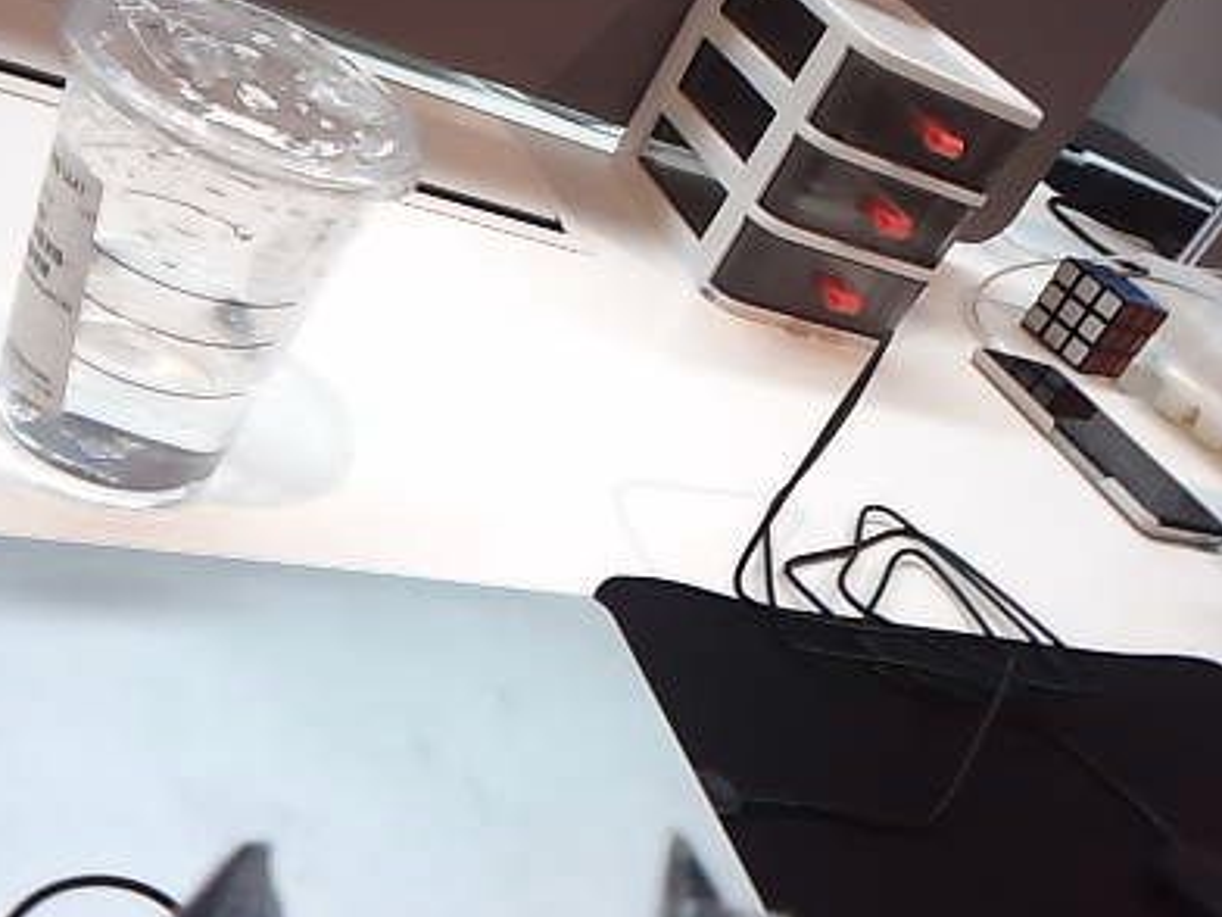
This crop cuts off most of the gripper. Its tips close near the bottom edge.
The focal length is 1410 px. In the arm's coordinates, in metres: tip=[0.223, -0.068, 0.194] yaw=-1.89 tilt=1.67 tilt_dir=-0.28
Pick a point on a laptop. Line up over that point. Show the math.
Laptop: pixel (51, 831)
Spot straight below the gripper: below the picture
Error right in the picture ≈ -0.037 m
Error up in the picture ≈ 0.138 m
Picture right, in the arm's axes = (cos(yaw), sin(yaw)) = (cos(-1.89), sin(-1.89)) = (-0.314, -0.949)
Picture up, in the arm's axes = (-sin(yaw), cos(yaw)) = (0.949, -0.314)
Move = error right · picture right + error up · picture up = -0.037 · (-0.314, -0.949) + 0.138 · (0.949, -0.314) = (0.143, -0.008) m
Target = tip + move = (0.223, -0.068) + (0.143, -0.008) = (0.366, -0.076) m
Length of the move = √(0.143² + (-0.008)²) = 0.143 m
Lined up before moving (within 0.02 m)? 0.143 ≥ 0.02, so no
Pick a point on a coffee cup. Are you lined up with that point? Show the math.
Coffee cup: pixel (191, 272)
Spot straight below the gripper: below the picture
Error right in the picture ≈ -0.063 m
Error up in the picture ≈ 0.246 m
Picture right, in the arm's axes = (cos(yaw), sin(yaw)) = (cos(-1.89), sin(-1.89)) = (-0.314, -0.949)
Picture up, in the arm's axes = (-sin(yaw), cos(yaw)) = (0.949, -0.314)
Move = error right · picture right + error up · picture up = -0.063 · (-0.314, -0.949) + 0.246 · (0.949, -0.314) = (0.253, -0.017) m
Target = tip + move = (0.223, -0.068) + (0.253, -0.017) = (0.476, -0.085) m
Length of the move = √(0.253² + (-0.017)²) = 0.254 m
Lined up (within 0.02 m)? 0.254 ≥ 0.02, so no
